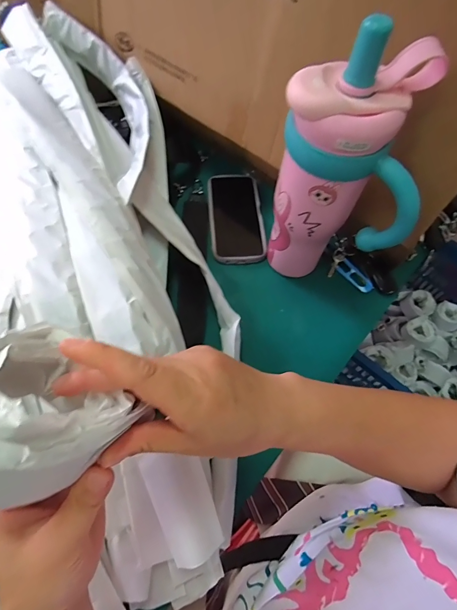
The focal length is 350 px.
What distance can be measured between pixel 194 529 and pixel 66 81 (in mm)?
605

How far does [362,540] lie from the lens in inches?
9.33

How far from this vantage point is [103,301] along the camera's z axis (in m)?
0.344

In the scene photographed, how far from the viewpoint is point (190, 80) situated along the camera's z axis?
1.638 feet

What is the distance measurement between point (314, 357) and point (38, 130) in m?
0.460

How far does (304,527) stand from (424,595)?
0.251m

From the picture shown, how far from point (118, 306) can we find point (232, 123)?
0.319m

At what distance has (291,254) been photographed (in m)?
0.470

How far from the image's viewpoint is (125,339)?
330 mm

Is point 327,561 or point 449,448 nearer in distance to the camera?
point 327,561

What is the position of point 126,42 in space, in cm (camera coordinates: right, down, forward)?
(-15.6, -39.8, 53.7)

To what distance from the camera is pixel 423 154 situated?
1.188 feet

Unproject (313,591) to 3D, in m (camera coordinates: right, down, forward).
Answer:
(0.057, 0.192, 0.229)

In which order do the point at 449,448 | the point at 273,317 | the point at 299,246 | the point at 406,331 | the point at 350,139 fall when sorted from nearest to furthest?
the point at 449,448
the point at 350,139
the point at 299,246
the point at 273,317
the point at 406,331

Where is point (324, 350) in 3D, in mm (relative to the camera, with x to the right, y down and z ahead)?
(132, 63, 476)

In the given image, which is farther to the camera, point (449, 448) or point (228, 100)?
point (228, 100)

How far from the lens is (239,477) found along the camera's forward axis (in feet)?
1.269

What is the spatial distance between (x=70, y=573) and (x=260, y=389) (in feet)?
0.491

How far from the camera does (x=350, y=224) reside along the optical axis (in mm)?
539

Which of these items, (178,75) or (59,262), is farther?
(178,75)

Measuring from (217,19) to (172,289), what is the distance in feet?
1.107

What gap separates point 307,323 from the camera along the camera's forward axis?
0.491m

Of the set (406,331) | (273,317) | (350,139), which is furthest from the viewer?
(406,331)
